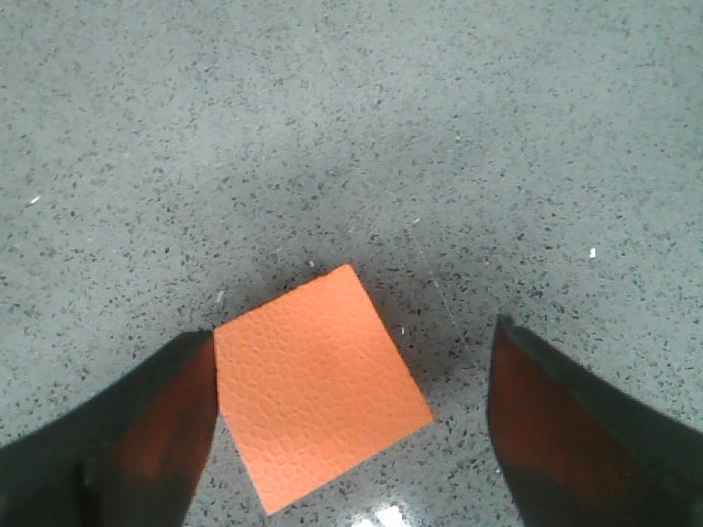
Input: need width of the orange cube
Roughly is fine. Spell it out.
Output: Six centimetres.
